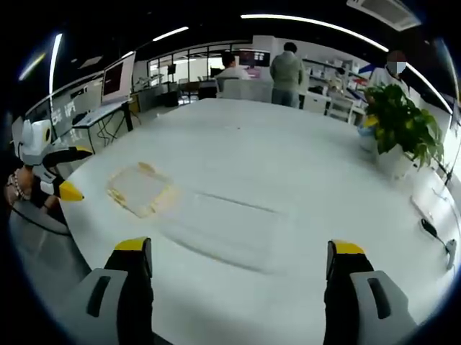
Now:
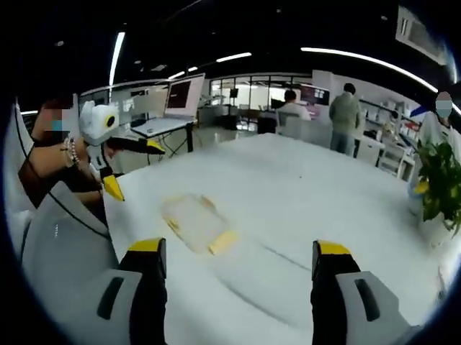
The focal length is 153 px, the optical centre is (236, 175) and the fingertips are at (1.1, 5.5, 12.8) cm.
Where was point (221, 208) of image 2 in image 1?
[160, 170]
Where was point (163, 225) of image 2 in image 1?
[111, 201]
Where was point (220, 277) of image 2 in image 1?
[164, 231]
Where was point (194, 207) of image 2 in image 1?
[137, 177]
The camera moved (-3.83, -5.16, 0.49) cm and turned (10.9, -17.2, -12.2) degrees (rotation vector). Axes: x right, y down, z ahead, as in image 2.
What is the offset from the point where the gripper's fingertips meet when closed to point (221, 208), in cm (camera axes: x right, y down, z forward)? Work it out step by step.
Match in image 1: (160, 170)
Lens distortion: too large to triangulate
Depth ≈ 36.6 cm
Right of the camera ≈ -3.7 cm
Down from the camera ≈ 8.1 cm
From the fingertips = (right, down, depth) - fingertips = (-3.7, 8.1, 36.6) - (1.1, 5.5, 12.8) = (-4.8, 2.6, 23.8) cm
Between the fingers? no
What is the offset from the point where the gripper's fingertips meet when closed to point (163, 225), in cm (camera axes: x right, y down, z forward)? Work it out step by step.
Match in image 1: (111, 201)
Lens distortion: too large to triangulate
Depth ≈ 29.7 cm
Right of the camera ≈ -16.1 cm
Down from the camera ≈ 11.1 cm
From the fingertips = (right, down, depth) - fingertips = (-16.1, 11.1, 29.7) - (1.1, 5.5, 12.8) = (-17.2, 5.6, 16.9) cm
Between the fingers? no
